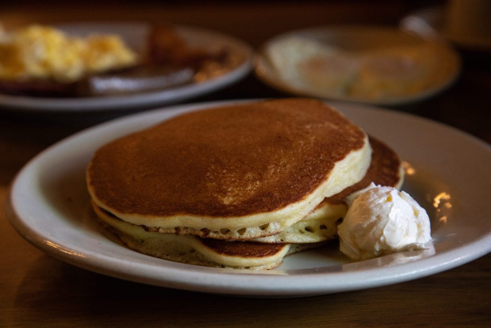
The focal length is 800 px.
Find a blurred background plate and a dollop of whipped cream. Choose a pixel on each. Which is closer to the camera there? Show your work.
Blurred background plate: at (356, 65), depth ≈ 70.1 cm
Dollop of whipped cream: at (383, 224), depth ≈ 36.8 cm
Depths: 36.8 < 70.1
Closer to the camera: dollop of whipped cream
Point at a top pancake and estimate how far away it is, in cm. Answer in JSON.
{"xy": [230, 165], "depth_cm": 39.0}
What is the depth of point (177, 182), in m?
0.389
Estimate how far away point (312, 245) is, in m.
0.394
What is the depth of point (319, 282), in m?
0.333
